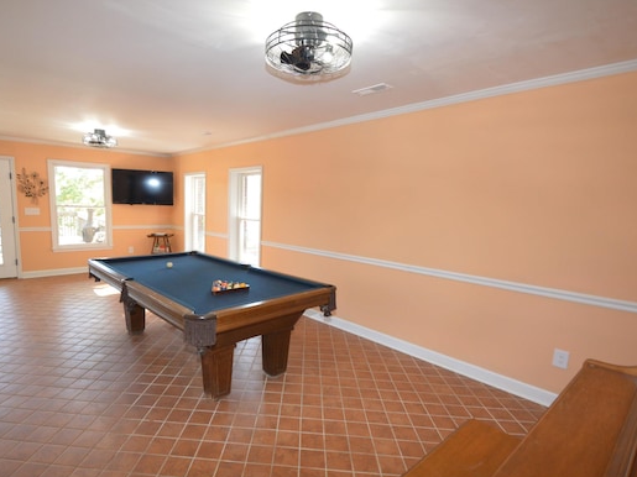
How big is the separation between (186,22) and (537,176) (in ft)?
8.71

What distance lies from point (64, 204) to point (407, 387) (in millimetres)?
6556

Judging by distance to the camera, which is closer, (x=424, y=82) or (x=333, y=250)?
(x=424, y=82)

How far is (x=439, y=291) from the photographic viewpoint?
10.4 feet

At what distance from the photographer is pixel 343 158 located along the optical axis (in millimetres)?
3851

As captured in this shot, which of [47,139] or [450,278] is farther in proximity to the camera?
[47,139]

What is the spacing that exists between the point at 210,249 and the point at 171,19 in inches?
185

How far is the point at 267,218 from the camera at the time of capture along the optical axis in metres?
4.82

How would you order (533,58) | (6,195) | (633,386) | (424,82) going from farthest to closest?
(6,195), (424,82), (533,58), (633,386)

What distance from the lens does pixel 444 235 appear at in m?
3.12

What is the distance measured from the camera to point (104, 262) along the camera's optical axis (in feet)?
11.1

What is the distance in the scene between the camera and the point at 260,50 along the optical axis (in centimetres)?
209

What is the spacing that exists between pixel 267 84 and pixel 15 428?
10.0 ft

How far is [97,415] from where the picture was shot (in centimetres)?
208

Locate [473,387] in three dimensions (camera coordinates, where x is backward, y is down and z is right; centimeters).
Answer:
(-283, 125, 128)

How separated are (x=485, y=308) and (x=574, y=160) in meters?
1.30

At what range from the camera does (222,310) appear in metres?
1.97

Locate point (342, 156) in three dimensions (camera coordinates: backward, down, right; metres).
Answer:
(-3.86, -0.97, 0.26)

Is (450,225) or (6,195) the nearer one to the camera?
(450,225)

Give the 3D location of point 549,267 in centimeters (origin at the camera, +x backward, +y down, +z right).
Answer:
(-261, 22, 173)

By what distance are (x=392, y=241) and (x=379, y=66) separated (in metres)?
1.73

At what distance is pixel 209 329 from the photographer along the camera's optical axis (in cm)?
186

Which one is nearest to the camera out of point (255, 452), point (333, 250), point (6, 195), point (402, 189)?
point (255, 452)
